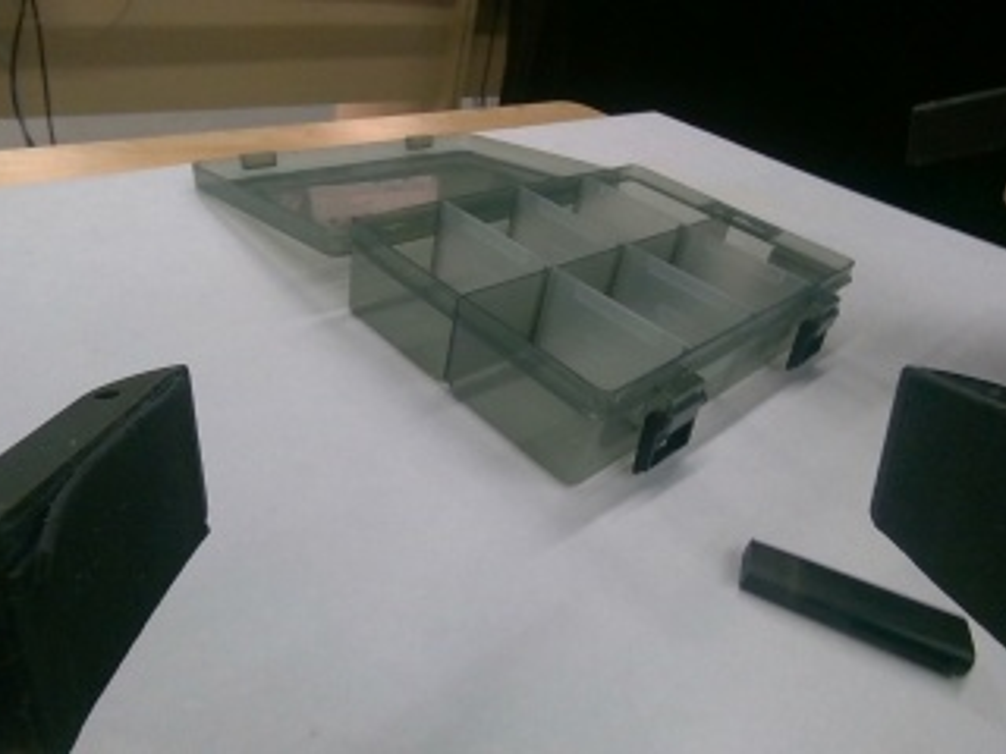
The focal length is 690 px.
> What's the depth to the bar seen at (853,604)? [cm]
Approximately 19.3 centimetres
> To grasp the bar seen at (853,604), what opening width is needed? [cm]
Approximately 1.6 centimetres
